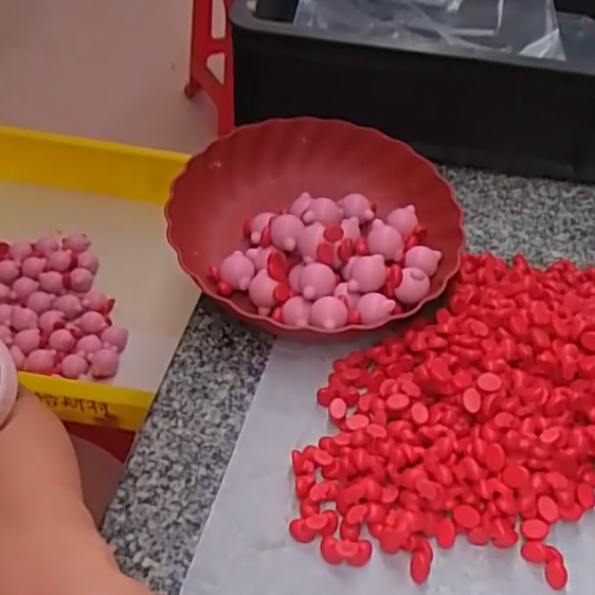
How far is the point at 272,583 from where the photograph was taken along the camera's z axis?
39.3 cm

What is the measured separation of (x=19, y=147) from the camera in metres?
0.981

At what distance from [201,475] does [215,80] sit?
181.6cm

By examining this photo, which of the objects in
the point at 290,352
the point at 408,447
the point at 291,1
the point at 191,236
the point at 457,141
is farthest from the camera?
the point at 291,1

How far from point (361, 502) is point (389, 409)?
0.233ft

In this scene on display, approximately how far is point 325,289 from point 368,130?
0.631ft

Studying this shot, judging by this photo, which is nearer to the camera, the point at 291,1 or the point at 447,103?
the point at 447,103

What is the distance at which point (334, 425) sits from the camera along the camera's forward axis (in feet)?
1.519

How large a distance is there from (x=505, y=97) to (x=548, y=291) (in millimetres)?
192

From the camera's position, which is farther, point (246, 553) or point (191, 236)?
point (191, 236)

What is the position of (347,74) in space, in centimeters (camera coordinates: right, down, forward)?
(4.7, -20.8, 60.8)

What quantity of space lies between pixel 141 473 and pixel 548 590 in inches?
10.73

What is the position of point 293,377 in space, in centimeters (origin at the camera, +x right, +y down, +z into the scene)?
(-0.3, 6.1, 49.4)

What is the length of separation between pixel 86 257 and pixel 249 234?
372 mm

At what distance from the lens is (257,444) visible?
0.455 metres

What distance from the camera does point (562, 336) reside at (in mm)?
475

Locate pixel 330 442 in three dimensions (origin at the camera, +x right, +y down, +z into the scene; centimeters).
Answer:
(2.3, 10.1, 44.9)

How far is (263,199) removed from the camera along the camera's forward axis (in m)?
0.634

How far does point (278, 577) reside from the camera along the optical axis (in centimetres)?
39.6

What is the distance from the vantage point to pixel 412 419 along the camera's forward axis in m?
0.446

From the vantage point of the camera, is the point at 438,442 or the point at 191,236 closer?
the point at 438,442

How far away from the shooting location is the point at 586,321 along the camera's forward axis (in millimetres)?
468

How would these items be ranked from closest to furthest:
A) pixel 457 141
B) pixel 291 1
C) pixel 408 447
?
pixel 408 447 < pixel 457 141 < pixel 291 1
